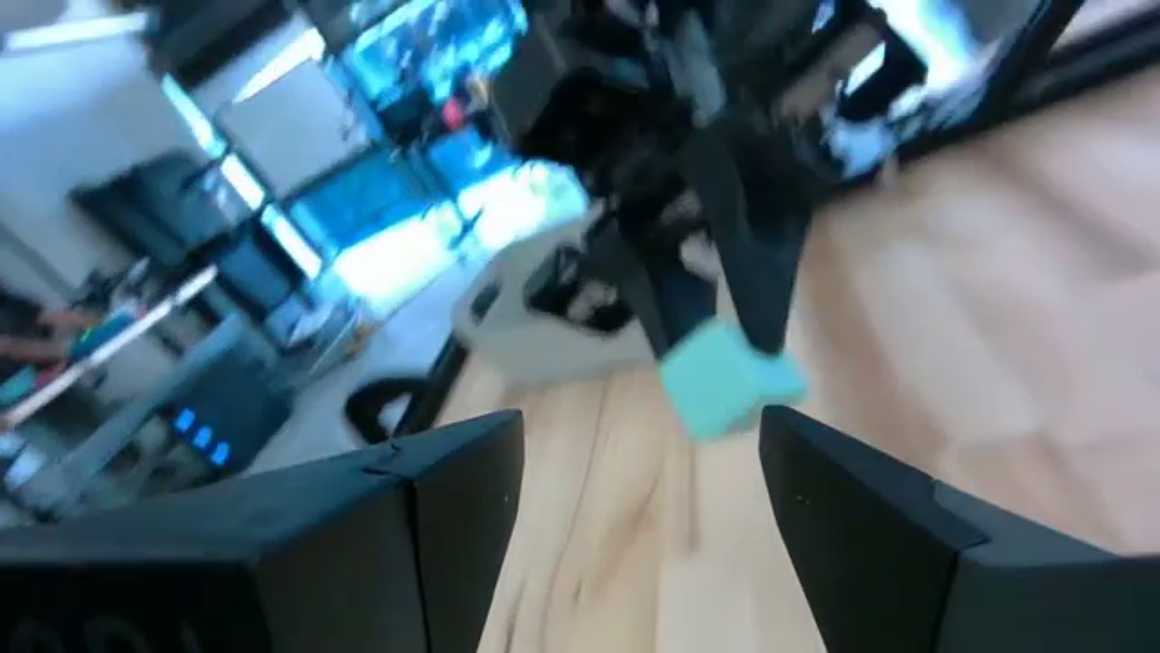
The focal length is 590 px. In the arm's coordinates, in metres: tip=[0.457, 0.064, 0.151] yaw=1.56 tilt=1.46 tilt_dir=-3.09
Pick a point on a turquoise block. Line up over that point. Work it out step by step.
Turquoise block: pixel (727, 380)
Spot straight below the gripper: below the image
Gap right in the image ≈ 0.016 m
Gap up in the image ≈ 0.062 m
Image right, in the arm's axes = (cos(yaw), sin(yaw)) = (cos(1.56), sin(1.56)) = (0.011, 1.000)
Image up, in the arm's axes = (-sin(yaw), cos(yaw)) = (-1.000, 0.011)
Move = gap right * image right + gap up * image up = 0.016 * (0.011, 1.000) + 0.062 * (-1.000, 0.011) = (-0.062, 0.017) m
Goal = tip + move = (0.457, 0.064) + (-0.062, 0.017) = (0.395, 0.081) m
Distance to move = sqrt((-0.062)^2 + 0.017^2) = 0.064 m
Lined up already (within 0.02 m)? 0.064 >= 0.02, so no
